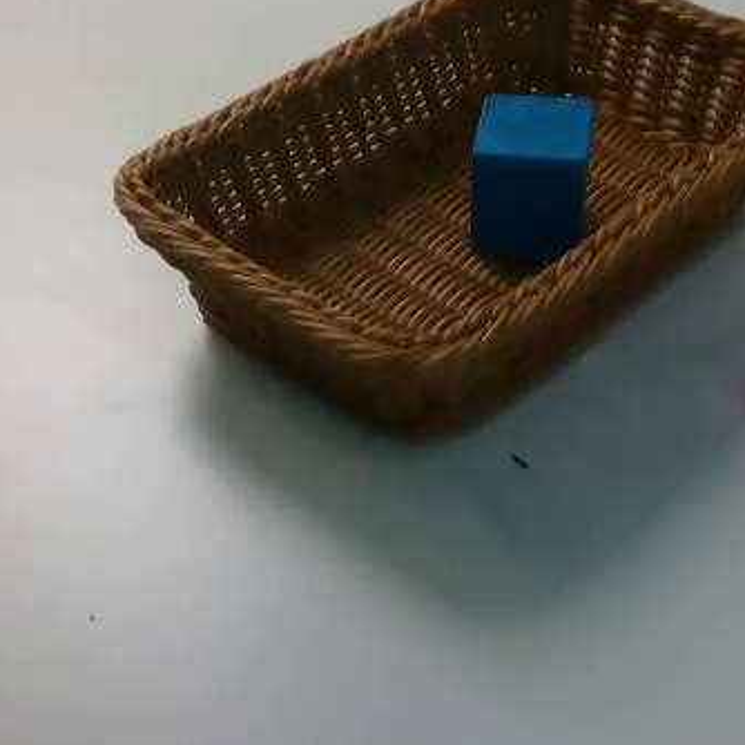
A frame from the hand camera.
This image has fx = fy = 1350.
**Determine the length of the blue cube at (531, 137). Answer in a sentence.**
The span of the blue cube at (531, 137) along its longest direction is 7 cm.

